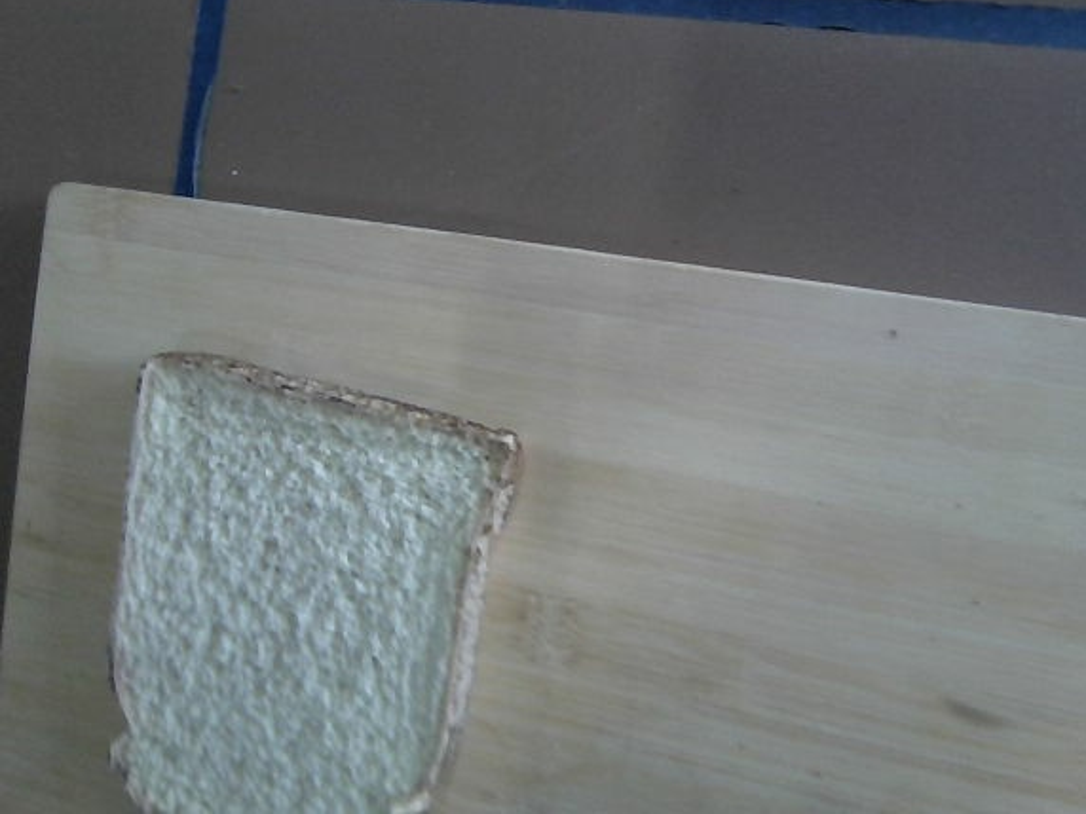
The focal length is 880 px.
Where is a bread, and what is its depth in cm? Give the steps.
Position in the image: (314, 520)
Opposite edges: (120, 576), (477, 621)
Apparent size = sqrt((477 - 120)**2 + (621 - 576)**2) = 360 px
Physical size ~ 10.6 cm
Distance = focal length * physical size / apparent size = 880 * 10.6 / 360 = 25.9 cm
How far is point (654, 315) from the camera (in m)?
0.23
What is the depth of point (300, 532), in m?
0.24
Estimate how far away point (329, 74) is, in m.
0.27
